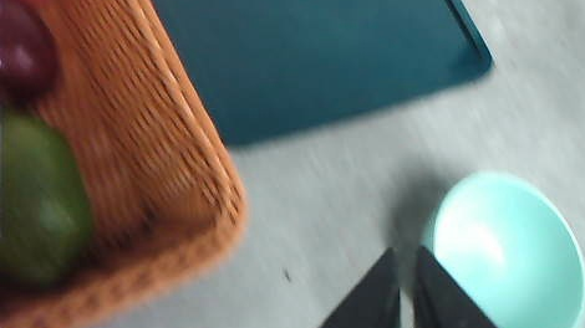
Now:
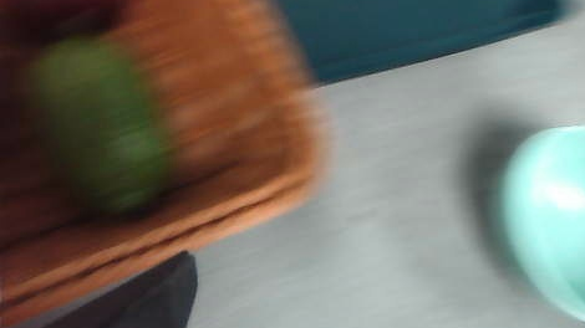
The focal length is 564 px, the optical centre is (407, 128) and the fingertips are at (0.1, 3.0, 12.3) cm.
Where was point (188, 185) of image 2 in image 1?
[106, 252]
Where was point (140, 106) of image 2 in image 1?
[68, 175]
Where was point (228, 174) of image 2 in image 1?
[148, 239]
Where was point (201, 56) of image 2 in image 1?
[127, 126]
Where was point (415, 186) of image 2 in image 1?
[343, 241]
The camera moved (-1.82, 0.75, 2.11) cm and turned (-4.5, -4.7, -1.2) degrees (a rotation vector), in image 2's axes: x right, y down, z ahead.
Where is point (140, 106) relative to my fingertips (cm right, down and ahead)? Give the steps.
In image 1: (68, 175)
Lens distortion: small
Without the rotation = (68, 175) rotated by (4.5, 4.7, 1.2) degrees = (129, 123)
Disparity in y = 123 - 106 = 17 px
Pixels from centre = 123 - 128 = -5 px
Depth = (focal length * move down - pixels from centre * move ahead) / disparity = (564 * 0.75 - (-5) * 2.11) / 17 = (423 - (-10.55)) / 17 = 433.55 / 17 = 25.5 cm
Right of the camera = (x - centre x) * depth / focal length = (140 - 407) * 25.5 / 564 = -12.1 cm
Down from the camera = (y - centre y) * depth / focal length = (106 - 128) * 25.5 / 564 = -1.0 cm
From the fingertips = (right, down, depth) - fingertips = (-12.1, -1.0, 25.5) - (0.1, 3.0, 12.3) = (-12.2, -4.0, 13.2) cm
Is that point where the fingertips would close? no
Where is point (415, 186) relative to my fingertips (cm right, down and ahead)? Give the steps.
In image 1: (343, 241)
Lens distortion: small
Without the rotation = (343, 241) rotated by (4.5, 4.7, 1.2) degrees = (388, 194)
Disparity in x = 388 - 415 = -27 px
Pixels from centre = 388 - 407 = -19 px
Depth = (focal length * move right - pixels from centre * move ahead) / disparity = (564 * (-1.82) - (-19) * 2.11) / (-27) = (-1026.48 - (-40.09)) / (-27) = -986.39 / (-27) = 36.5 cm
Right of the camera = (x - centre x) * depth / focal length = (415 - 407) * 36.5 / 564 = 0.5 cm
Down from the camera = (y - centre y) * depth / focal length = (186 - 128) * 36.5 / 564 = 3.8 cm
From the fingertips = (right, down, depth) - fingertips = (0.5, 3.8, 36.5) - (0.1, 3.0, 12.3) = (0.4, 0.8, 24.2) cm
Is that point where the fingertips would close? no
